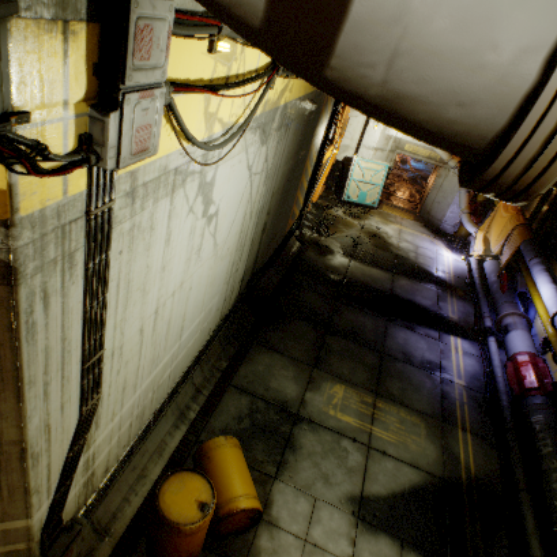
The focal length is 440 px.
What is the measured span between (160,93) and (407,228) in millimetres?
16926

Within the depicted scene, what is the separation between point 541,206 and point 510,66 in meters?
18.4

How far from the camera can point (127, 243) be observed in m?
3.98

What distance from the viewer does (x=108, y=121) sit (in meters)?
2.75

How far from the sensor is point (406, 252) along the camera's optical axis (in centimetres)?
1663

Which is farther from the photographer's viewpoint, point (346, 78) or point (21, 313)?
point (21, 313)

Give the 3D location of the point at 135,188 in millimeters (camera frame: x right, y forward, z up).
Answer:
(-1254, 3736, 794)

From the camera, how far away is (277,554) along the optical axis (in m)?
6.66

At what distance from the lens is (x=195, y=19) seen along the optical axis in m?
3.39

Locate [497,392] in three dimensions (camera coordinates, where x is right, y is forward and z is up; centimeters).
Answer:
(525, 1079, -271)

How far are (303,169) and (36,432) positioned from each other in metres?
9.60

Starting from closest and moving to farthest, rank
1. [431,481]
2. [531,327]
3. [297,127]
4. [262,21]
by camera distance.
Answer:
1. [262,21]
2. [431,481]
3. [297,127]
4. [531,327]

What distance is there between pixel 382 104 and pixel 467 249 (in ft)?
61.5

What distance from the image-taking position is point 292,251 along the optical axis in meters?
14.4

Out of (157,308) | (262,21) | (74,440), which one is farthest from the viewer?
(157,308)

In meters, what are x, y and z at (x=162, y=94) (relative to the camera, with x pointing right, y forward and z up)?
(-0.88, 3.19, 1.39)

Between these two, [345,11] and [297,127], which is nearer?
[345,11]

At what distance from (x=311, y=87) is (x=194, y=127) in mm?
5398

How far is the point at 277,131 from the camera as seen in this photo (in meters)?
7.63

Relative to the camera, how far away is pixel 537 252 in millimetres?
13062

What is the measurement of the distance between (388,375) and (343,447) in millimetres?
2642

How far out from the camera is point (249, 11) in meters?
1.02
